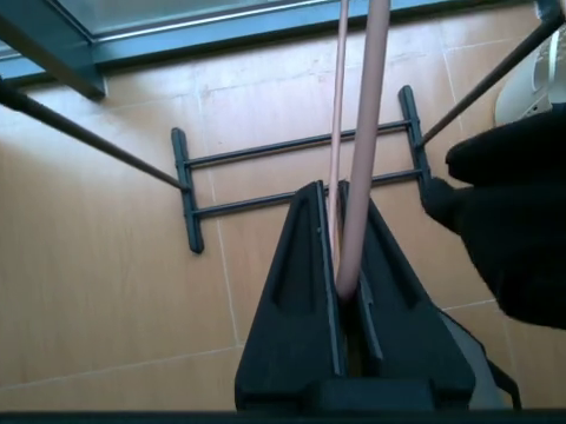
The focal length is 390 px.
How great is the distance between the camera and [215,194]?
1.240 meters

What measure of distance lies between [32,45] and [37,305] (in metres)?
0.777

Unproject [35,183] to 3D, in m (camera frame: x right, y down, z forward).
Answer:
(-0.800, -0.094, 1.276)

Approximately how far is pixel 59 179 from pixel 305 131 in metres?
0.813

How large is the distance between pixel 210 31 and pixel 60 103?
0.552 meters

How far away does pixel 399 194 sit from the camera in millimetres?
1192

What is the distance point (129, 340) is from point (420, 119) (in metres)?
1.160

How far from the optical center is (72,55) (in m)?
1.123

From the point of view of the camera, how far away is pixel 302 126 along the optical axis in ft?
4.050

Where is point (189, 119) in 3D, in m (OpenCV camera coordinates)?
(-0.304, -0.301, 1.263)

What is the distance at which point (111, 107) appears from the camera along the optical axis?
1.284m

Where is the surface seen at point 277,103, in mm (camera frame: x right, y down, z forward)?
(-17, -353, 1246)

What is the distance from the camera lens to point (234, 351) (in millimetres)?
1190

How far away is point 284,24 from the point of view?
1.211 meters

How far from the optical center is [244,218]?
122.6 cm

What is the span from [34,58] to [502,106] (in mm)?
1323

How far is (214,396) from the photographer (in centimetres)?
118.9

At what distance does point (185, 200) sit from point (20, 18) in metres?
0.597
